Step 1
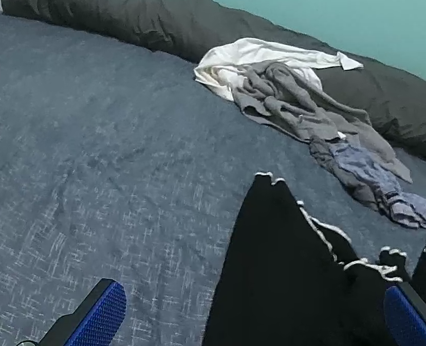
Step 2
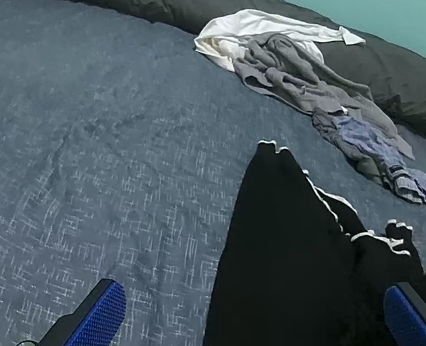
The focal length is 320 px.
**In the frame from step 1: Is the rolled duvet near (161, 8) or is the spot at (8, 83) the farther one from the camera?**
The rolled duvet near (161, 8) is the farther one.

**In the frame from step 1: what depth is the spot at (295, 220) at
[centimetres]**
I'd say 40 cm.

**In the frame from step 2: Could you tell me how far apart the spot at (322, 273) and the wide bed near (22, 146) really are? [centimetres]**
35 cm or so.

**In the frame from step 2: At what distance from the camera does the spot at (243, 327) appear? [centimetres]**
It's 24 cm away.

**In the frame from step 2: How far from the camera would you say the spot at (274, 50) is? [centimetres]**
Roughly 75 cm.

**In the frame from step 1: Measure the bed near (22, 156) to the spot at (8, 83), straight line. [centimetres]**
Roughly 24 cm in a straight line.

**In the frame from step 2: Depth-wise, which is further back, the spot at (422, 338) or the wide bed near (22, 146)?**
The wide bed near (22, 146), I'd say.

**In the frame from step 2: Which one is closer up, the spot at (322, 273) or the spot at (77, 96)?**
The spot at (322, 273) is in front.

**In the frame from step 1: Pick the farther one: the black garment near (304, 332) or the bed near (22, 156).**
The bed sits farther back.

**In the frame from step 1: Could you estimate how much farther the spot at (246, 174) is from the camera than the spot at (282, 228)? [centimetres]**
Approximately 13 cm.

